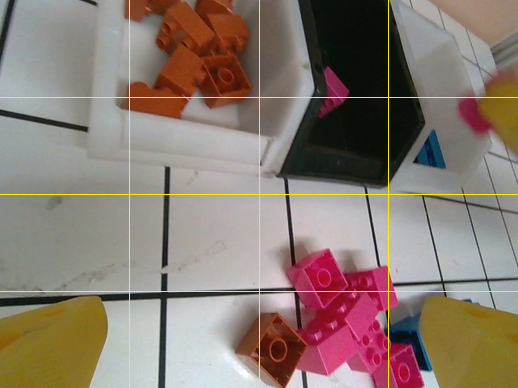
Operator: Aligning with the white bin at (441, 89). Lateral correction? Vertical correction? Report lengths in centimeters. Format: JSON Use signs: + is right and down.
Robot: {"right_cm": 20.5, "down_cm": -2.1}
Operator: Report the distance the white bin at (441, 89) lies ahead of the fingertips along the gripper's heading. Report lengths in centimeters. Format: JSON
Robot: {"answer_cm": 30.8}
